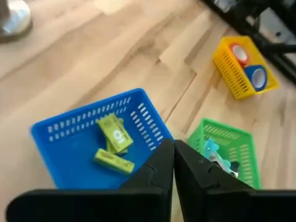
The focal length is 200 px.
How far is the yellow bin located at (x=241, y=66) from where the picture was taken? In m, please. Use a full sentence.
Seen from the camera, the yellow bin located at (x=241, y=66) lies at a depth of 0.482 m.
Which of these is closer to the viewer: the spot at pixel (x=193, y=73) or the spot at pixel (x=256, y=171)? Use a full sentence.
Of the spot at pixel (x=193, y=73) and the spot at pixel (x=256, y=171), the camera is closer to the spot at pixel (x=256, y=171).
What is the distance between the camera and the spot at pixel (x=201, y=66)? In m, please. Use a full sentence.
The range from the camera to the spot at pixel (x=201, y=66) is 0.485 m.
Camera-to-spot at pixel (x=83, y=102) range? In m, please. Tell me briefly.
The spot at pixel (x=83, y=102) sits 0.319 m from the camera.
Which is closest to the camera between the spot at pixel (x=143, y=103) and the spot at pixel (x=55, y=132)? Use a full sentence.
Of the spot at pixel (x=143, y=103) and the spot at pixel (x=55, y=132), the one in front from the camera's view is the spot at pixel (x=55, y=132).
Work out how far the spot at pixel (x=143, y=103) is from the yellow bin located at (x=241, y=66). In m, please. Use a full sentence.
The distance separating the spot at pixel (x=143, y=103) and the yellow bin located at (x=241, y=66) is roughly 0.313 m.
